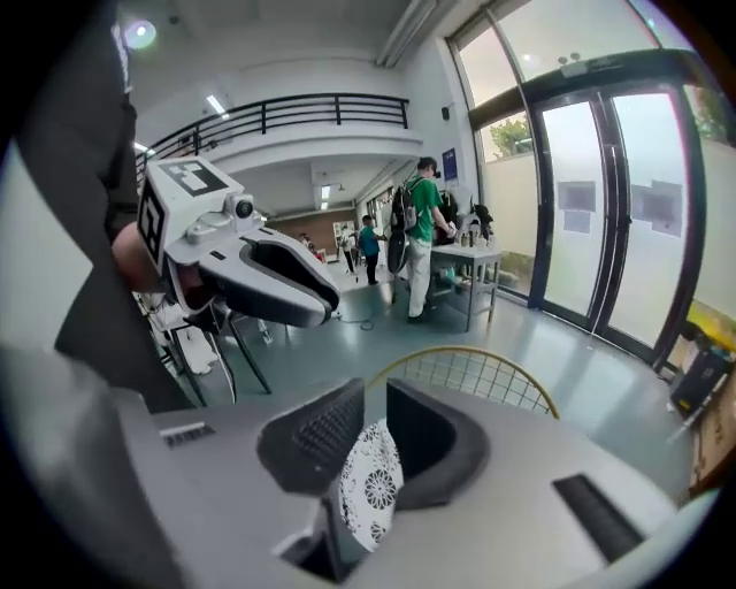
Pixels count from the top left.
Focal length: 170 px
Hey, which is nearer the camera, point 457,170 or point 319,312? point 319,312
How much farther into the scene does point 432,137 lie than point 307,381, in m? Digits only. 0.99
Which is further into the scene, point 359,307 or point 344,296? point 344,296
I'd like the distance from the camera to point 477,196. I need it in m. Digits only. 2.12
